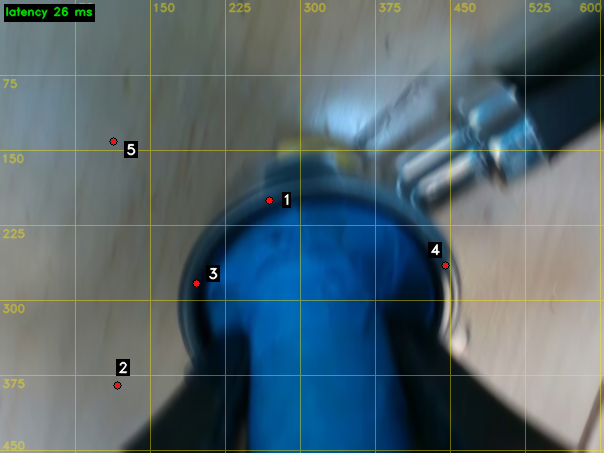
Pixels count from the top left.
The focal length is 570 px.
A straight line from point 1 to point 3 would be 2.4 cm long.
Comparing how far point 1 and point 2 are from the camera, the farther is point 2.
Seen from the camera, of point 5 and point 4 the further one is point 5.
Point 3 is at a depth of 11.9 cm.
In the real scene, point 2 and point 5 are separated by 6.9 cm, point to point.
